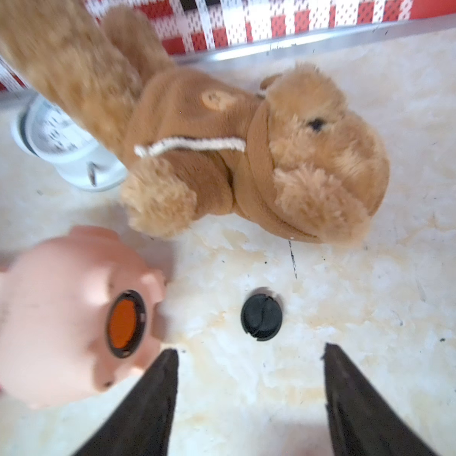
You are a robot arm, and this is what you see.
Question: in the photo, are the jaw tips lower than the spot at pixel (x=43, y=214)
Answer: yes

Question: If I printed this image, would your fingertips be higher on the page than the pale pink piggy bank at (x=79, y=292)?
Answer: no

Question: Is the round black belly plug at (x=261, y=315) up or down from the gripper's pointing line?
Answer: down

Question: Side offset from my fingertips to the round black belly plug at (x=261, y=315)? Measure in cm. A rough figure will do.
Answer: 1 centimetre right

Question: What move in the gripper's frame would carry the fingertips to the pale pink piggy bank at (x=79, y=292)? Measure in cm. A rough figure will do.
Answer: 11 centimetres left; 2 centimetres down; 7 centimetres forward

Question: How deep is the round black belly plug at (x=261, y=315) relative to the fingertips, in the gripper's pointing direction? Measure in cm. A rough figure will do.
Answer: 10 centimetres

